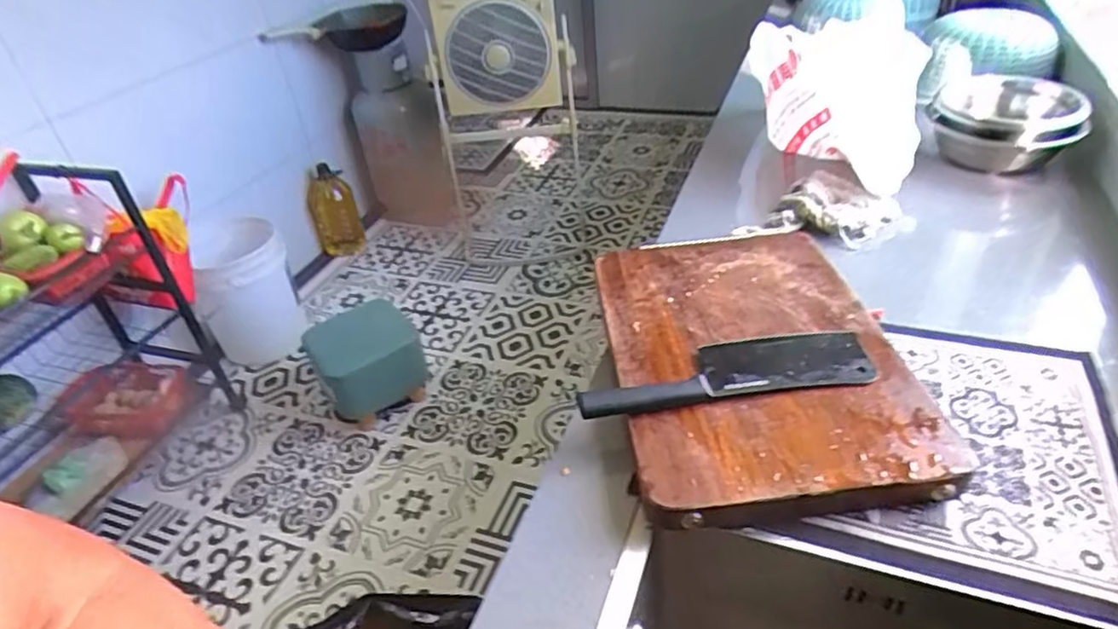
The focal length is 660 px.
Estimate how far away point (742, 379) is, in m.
0.63
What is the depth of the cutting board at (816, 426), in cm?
69.0
